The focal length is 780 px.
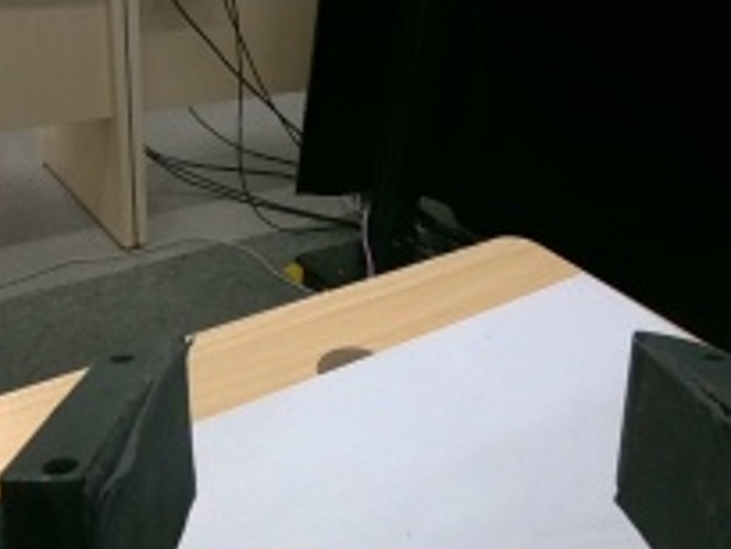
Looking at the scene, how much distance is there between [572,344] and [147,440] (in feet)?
1.543

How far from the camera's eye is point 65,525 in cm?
6.6

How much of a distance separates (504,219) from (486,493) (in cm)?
124.2

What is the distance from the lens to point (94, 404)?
80 millimetres

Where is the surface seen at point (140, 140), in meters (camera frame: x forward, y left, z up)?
(1.739, 0.500, 0.296)

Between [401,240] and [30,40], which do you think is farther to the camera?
[401,240]

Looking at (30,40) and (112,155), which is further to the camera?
(112,155)

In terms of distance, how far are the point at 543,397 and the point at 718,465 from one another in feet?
1.314

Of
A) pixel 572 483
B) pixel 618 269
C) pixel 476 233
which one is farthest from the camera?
pixel 476 233

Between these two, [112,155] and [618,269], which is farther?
[112,155]

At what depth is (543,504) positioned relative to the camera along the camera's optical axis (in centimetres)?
39.3

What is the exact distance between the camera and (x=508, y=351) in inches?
19.93

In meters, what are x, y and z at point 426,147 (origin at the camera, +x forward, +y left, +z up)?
(1.658, -0.128, 0.264)

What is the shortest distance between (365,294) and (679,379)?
498mm

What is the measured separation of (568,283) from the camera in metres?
0.591

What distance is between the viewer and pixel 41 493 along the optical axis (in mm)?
66

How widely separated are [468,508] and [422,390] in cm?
9.1

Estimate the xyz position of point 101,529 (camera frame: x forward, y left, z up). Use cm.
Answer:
(6.8, 2.4, -2.3)

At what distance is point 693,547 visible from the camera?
84 mm

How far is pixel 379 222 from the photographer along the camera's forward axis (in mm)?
1745

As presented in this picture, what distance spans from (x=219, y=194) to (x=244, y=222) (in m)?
0.179

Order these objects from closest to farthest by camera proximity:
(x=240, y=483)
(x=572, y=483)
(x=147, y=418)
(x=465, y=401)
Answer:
(x=147, y=418)
(x=240, y=483)
(x=572, y=483)
(x=465, y=401)

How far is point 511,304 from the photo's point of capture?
55.5 cm
